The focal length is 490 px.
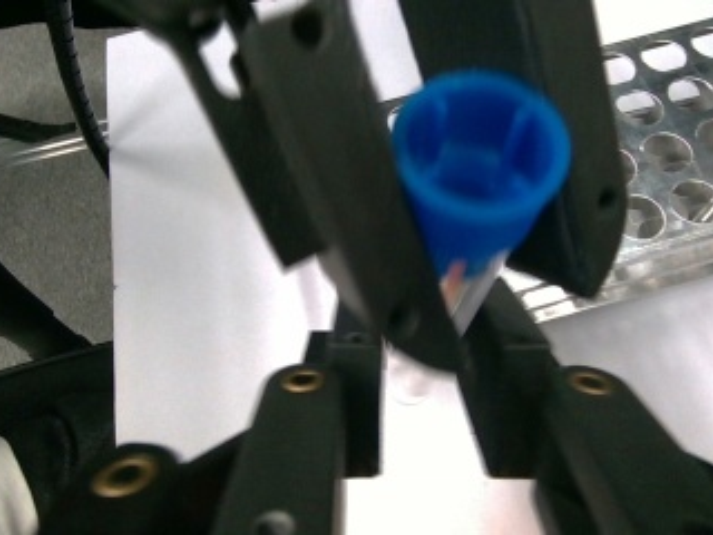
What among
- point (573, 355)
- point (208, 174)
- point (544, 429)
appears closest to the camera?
point (544, 429)

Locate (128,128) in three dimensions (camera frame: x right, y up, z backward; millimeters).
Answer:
(-152, 93, -325)

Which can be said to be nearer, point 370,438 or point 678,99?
point 370,438

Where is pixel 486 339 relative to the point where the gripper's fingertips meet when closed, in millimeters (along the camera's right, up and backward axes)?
(10, -5, 33)

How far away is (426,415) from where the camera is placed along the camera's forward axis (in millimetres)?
231

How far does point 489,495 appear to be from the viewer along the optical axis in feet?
0.70

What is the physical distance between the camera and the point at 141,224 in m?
0.29

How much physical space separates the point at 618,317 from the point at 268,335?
0.586ft

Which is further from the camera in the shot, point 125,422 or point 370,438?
point 125,422

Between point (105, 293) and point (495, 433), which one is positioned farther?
point (105, 293)

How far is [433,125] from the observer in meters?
0.04

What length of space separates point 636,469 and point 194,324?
0.24 metres

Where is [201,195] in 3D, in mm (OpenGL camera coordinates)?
(-94, 44, -297)

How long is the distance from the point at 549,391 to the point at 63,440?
15.72 inches

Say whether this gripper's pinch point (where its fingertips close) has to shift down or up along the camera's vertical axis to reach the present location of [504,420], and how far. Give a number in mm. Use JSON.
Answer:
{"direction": "down", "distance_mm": 17}

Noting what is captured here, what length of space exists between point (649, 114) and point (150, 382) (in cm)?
26.7

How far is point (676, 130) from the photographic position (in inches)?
7.57

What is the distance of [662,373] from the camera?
0.23 m

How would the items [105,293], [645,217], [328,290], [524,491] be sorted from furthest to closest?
[105,293] > [328,290] > [524,491] > [645,217]

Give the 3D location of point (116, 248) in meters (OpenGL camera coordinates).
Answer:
(-0.141, 0.011, -0.289)

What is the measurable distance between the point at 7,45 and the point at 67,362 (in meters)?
1.38

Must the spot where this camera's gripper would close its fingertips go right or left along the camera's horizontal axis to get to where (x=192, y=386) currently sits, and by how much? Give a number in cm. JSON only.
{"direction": "left", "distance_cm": 9.6}

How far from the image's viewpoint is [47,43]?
138.5cm

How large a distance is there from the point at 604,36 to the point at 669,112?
5.84 inches

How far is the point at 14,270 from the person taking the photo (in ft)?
3.60

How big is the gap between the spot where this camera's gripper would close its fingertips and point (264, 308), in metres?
0.16

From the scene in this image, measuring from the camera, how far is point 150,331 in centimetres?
26.6
